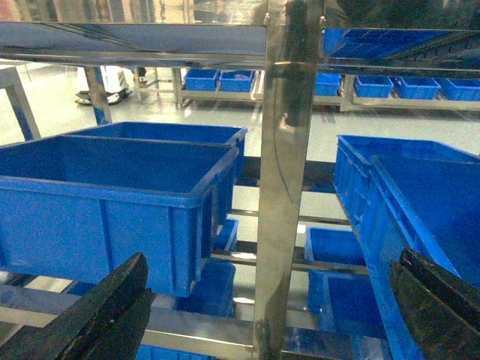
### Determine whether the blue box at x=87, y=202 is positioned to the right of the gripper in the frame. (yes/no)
no

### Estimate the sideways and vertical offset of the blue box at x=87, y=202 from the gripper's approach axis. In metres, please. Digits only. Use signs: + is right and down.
-0.226, 0.161

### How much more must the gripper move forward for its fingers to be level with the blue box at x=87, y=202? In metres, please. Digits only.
0.274

